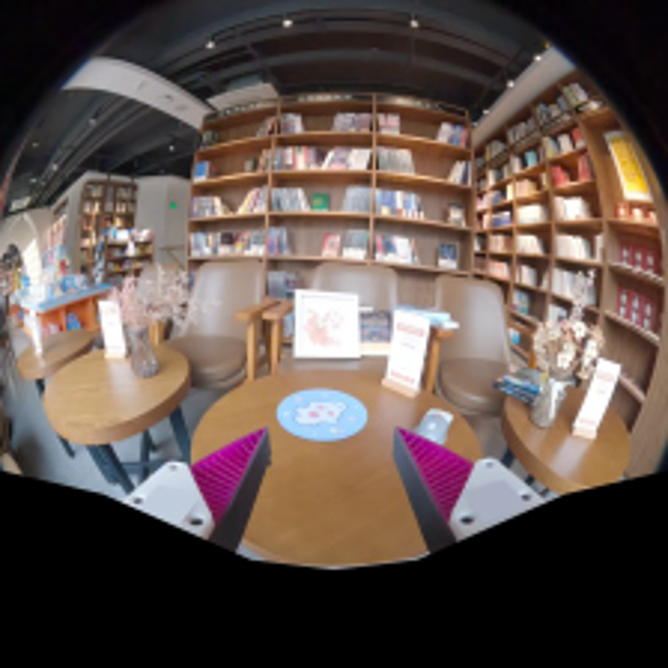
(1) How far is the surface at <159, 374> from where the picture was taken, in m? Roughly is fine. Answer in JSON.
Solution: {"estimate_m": 0.64}
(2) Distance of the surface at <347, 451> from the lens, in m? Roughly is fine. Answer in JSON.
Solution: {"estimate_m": 0.46}
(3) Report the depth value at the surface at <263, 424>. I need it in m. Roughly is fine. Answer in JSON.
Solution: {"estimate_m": 0.51}
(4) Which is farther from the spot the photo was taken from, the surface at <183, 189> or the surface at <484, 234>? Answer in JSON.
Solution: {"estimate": "surface at <183, 189>"}
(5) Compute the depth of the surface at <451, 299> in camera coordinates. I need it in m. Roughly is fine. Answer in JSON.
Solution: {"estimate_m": 1.24}
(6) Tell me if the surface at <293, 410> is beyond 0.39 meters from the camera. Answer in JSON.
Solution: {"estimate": true}
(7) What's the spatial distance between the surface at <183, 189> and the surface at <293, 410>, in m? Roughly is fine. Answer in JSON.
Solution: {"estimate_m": 6.80}
